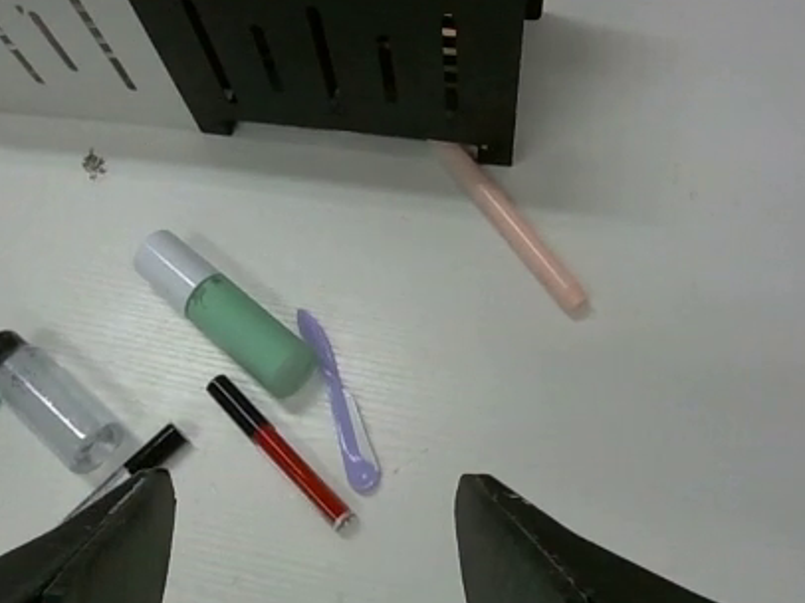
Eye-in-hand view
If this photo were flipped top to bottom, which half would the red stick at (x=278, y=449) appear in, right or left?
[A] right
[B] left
B
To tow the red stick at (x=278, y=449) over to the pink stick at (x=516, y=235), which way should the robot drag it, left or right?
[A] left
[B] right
B
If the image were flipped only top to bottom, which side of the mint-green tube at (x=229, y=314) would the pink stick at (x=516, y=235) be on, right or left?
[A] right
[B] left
A
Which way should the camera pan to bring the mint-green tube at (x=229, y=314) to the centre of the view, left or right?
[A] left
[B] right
A
